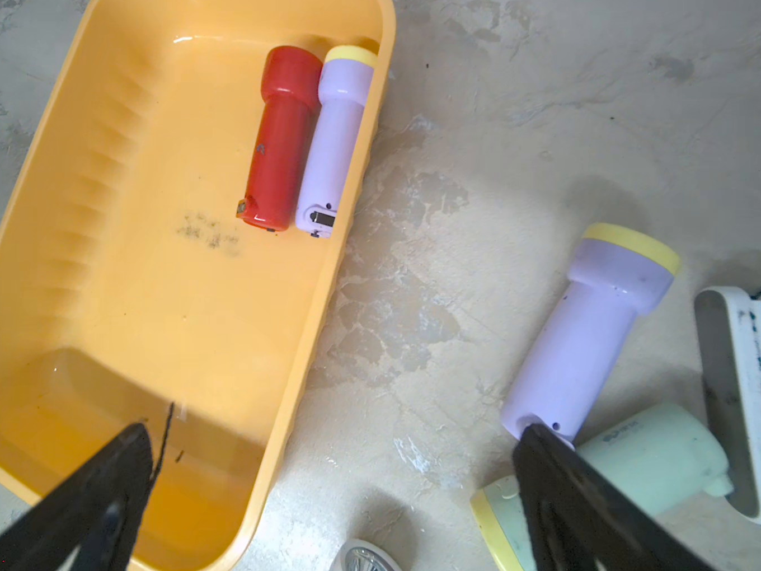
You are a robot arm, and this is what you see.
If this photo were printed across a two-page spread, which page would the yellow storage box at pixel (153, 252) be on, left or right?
left
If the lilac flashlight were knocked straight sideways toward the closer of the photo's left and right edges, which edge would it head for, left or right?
right
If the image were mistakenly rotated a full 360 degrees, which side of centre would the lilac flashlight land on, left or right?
right
